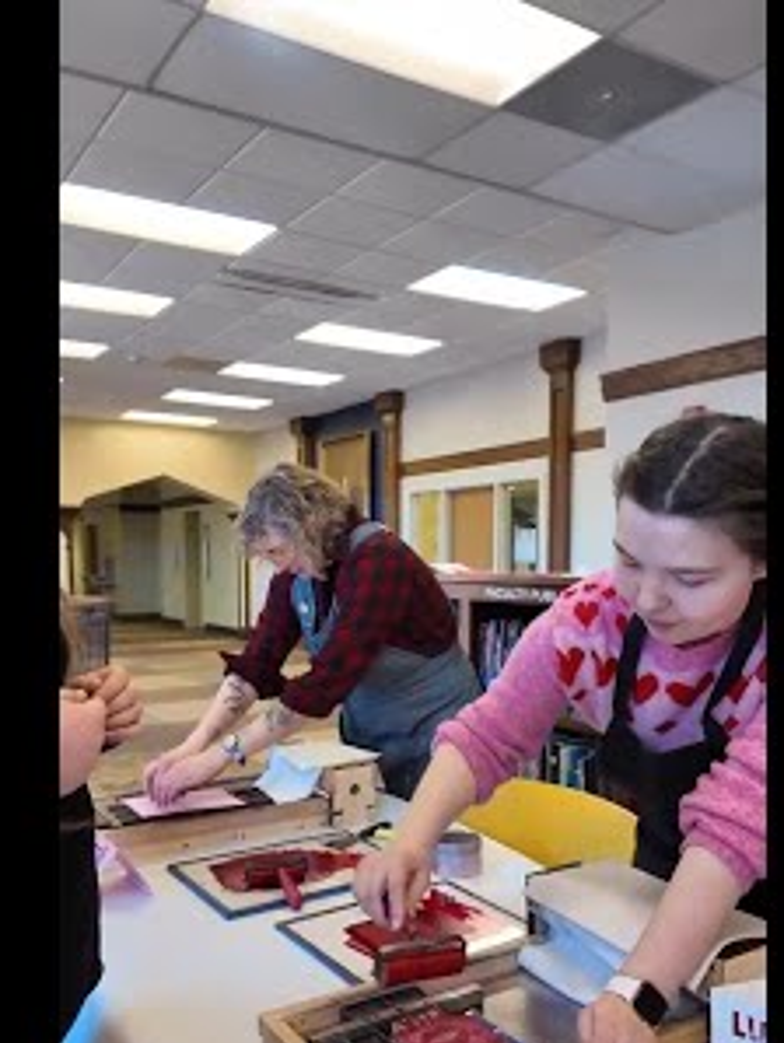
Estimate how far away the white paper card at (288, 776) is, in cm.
175.2
